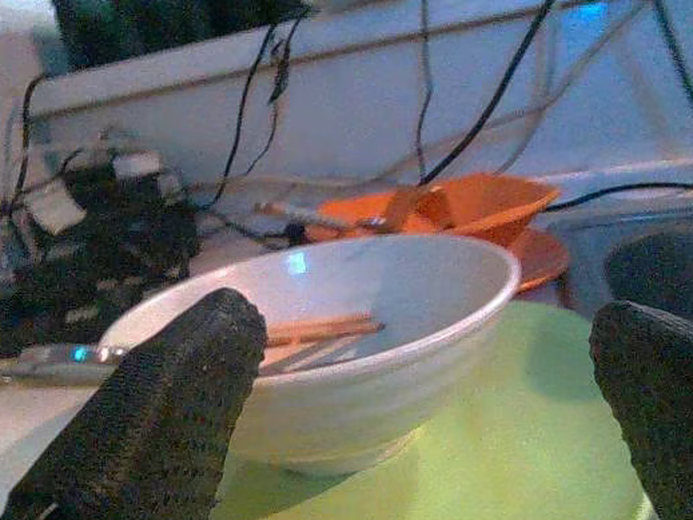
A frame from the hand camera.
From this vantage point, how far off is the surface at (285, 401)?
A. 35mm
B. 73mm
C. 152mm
C
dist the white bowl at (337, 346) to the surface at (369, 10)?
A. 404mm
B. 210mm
A
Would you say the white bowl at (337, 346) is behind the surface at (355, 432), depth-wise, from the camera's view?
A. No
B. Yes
B
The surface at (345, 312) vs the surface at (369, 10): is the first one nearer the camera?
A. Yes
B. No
A
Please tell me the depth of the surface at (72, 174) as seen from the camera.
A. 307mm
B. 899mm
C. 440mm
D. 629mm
D
